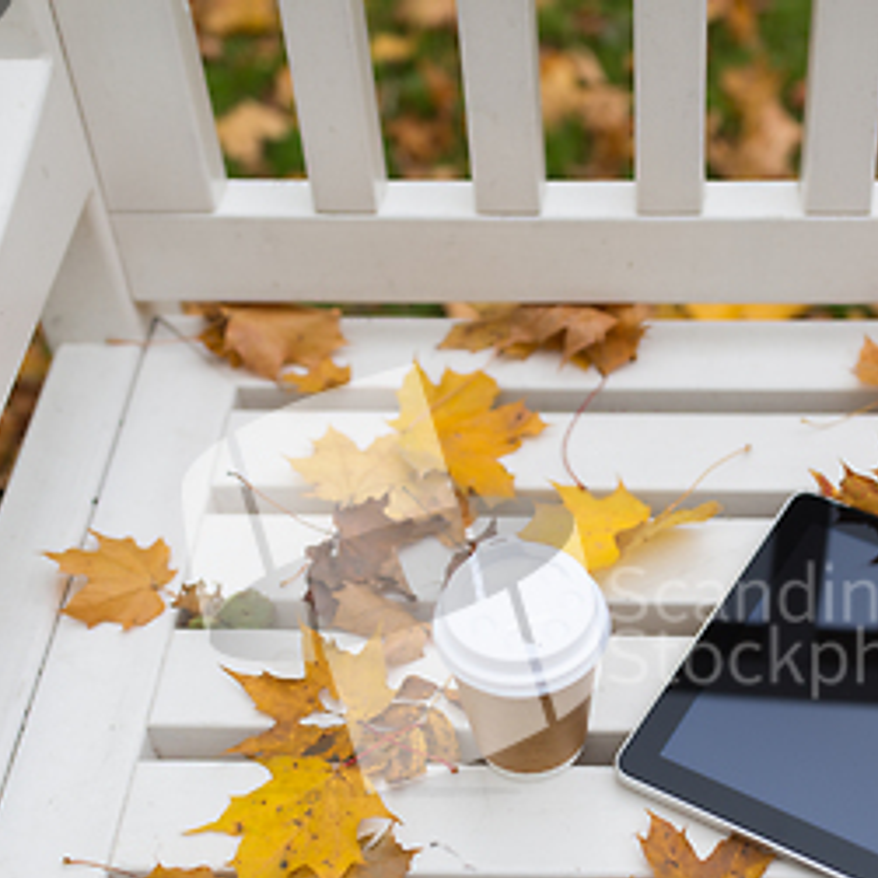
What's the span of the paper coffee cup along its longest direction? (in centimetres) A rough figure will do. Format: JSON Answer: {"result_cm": 11}
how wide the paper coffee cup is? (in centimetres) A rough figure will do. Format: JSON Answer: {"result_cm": 8}
